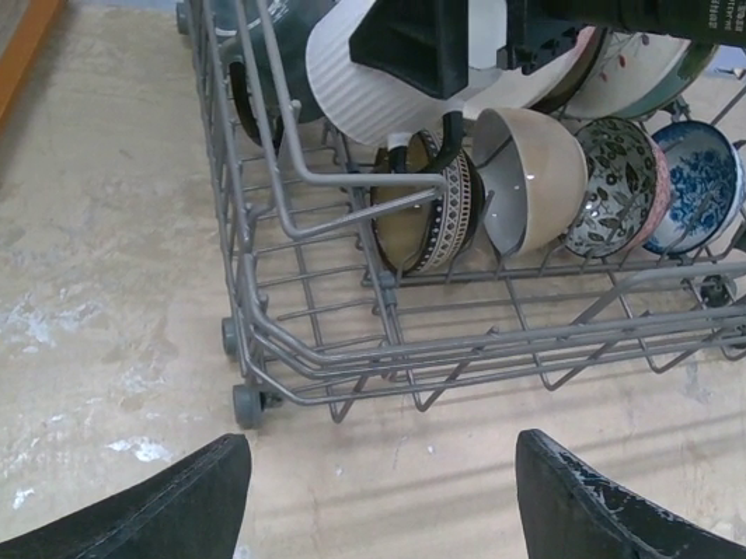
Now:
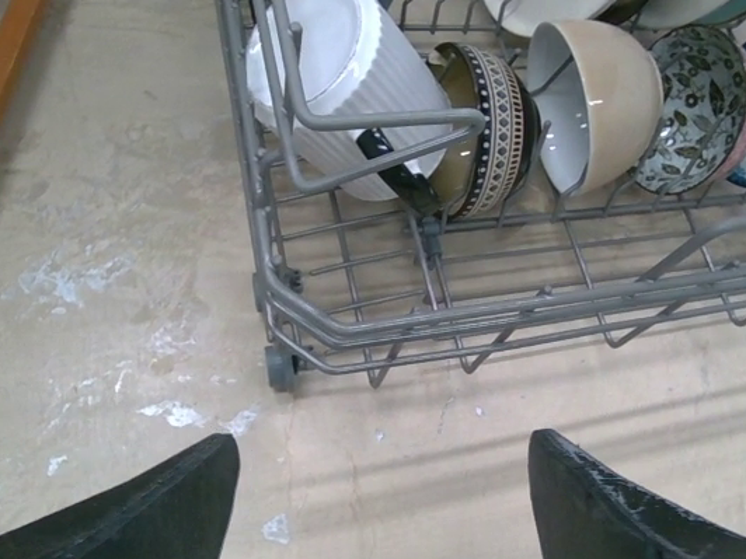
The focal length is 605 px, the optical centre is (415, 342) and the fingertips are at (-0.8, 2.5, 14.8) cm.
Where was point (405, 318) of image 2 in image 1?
[374, 351]
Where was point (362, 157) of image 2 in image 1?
[339, 213]
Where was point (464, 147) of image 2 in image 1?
[421, 211]
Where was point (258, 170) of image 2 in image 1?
[246, 220]
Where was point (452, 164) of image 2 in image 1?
[407, 226]
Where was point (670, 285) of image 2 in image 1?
[598, 328]
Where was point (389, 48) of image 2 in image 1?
[361, 126]
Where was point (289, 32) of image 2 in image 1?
[290, 106]
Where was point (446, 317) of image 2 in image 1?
[409, 350]
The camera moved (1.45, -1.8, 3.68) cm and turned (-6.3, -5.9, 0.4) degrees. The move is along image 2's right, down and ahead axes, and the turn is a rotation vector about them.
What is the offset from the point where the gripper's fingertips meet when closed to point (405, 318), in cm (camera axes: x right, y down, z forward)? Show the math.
Match in image 1: (374, 351)
Lens distortion: small
Without the rotation = (374, 351) rotated by (6.3, 5.9, -0.4) degrees = (436, 284)
Parallax in y = 284 - 318 = -34 px
Pixels from centre = 284 - 342 = -58 px
Depth = (focal length * move down - pixels from centre * move ahead) / parallax = (605 * (-1.8) - (-58) * 3.68) / (-34) = (-1089 - (-213.44)) / (-34) = -875.56 / (-34) = 25.8 cm
Right of the camera = (x - centre x) * depth / focal length = (405 - 415) * 25.8 / 605 = -0.4 cm
Down from the camera = (y - centre y) * depth / focal length = (318 - 342) * 25.8 / 605 = -1.0 cm
Offset = (right, down, depth) - fingertips = (-0.4, -1.0, 25.8) - (-0.8, 2.5, 14.8) = (0.4, -3.5, 11.0) cm
Between the fingers? no
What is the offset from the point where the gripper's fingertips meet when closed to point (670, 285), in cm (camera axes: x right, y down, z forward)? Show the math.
Match in image 1: (598, 328)
Lens distortion: small
Without the rotation = (598, 328) rotated by (6.3, 5.9, -0.4) degrees = (670, 258)
Parallax in y = 258 - 285 = -27 px
Pixels from centre = 258 - 342 = -84 px
Depth = (focal length * move down - pixels from centre * move ahead) / parallax = (605 * (-1.8) - (-84) * 3.68) / (-27) = (-1089 - (-309.12)) / (-27) = -779.88 / (-27) = 28.9 cm
Right of the camera = (x - centre x) * depth / focal length = (670 - 415) * 28.9 / 605 = 12.2 cm
Down from the camera = (y - centre y) * depth / focal length = (285 - 342) * 28.9 / 605 = -2.7 cm
Offset = (right, down, depth) - fingertips = (12.2, -2.7, 28.9) - (-0.8, 2.5, 14.8) = (13.0, -5.2, 14.1) cm
Between the fingers? no
